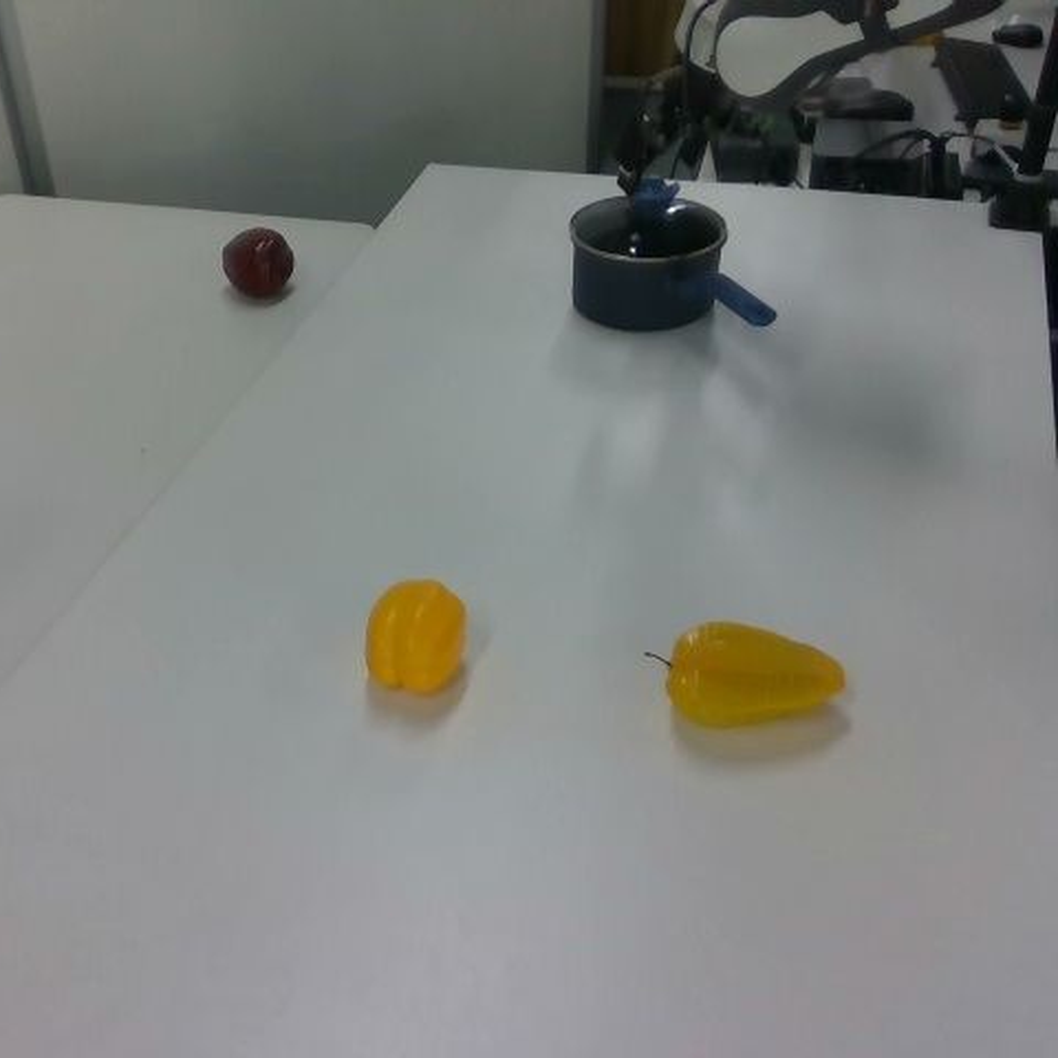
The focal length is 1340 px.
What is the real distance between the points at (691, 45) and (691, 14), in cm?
2.8
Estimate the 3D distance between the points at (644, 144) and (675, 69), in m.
0.076
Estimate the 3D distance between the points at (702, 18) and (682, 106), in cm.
9.9
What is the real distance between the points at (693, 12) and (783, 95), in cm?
17.1
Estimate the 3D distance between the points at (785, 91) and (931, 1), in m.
0.141
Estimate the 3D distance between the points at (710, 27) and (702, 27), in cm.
1.0
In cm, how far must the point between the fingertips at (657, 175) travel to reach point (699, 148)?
5.1
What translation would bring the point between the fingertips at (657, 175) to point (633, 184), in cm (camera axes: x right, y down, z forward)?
-3.4, 1.9, -3.5
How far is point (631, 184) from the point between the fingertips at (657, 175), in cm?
5.3
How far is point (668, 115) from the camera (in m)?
1.343
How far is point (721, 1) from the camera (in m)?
1.225
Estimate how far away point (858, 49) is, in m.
1.072
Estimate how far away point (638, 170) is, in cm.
139.8
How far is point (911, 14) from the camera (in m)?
1.030
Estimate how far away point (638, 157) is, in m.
1.362
